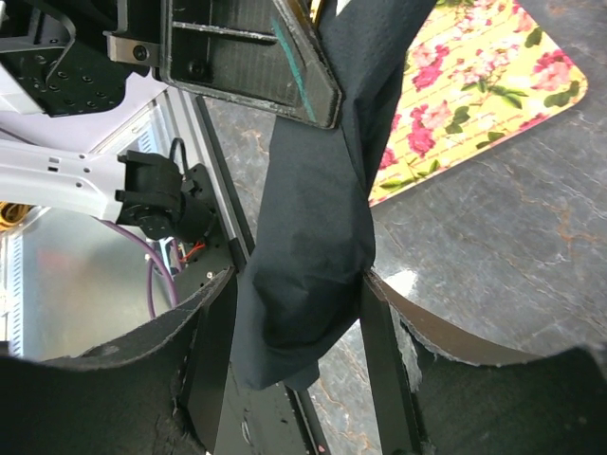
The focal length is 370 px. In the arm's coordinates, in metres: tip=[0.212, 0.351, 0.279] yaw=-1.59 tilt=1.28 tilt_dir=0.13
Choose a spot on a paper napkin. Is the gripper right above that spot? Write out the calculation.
Paper napkin: at (313, 190)
Where the gripper would land: (297, 280)
Gap right in the picture ≈ 0.018 m
Gap up in the picture ≈ 0.024 m
Picture right, in the arm's axes = (cos(yaw), sin(yaw)) = (cos(-1.59), sin(-1.59)) = (-0.019, -1.000)
Picture up, in the arm's axes = (-sin(yaw), cos(yaw)) = (1.000, -0.019)
Move = gap right * picture right + gap up * picture up = 0.018 * (-0.019, -1.000) + 0.024 * (1.000, -0.019) = (0.024, -0.018) m
New position = tip + move = (0.212, 0.351) + (0.024, -0.018) = (0.236, 0.333) m
Distance to move = sqrt(0.024^2 + (-0.018)^2) = 0.030 m
Lined up (within 0.02 m)? 0.030 >= 0.02, so no
